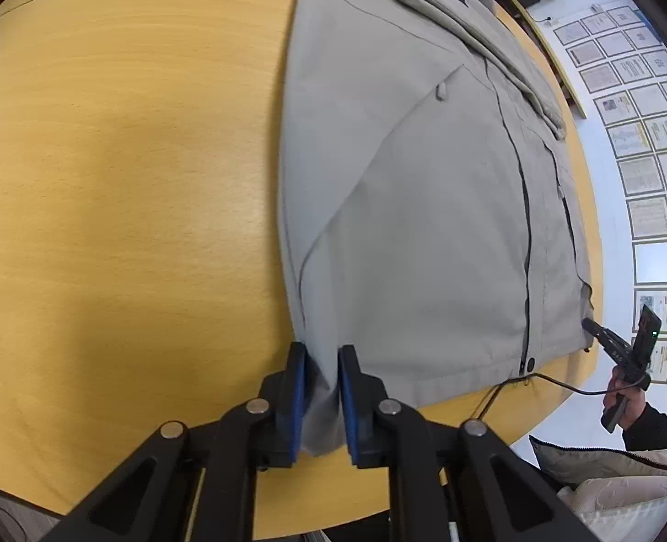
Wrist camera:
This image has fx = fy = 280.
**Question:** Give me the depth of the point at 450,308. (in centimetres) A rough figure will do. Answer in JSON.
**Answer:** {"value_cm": 15}

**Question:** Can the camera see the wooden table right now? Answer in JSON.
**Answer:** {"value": true}

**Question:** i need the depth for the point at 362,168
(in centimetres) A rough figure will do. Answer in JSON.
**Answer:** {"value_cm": 13}

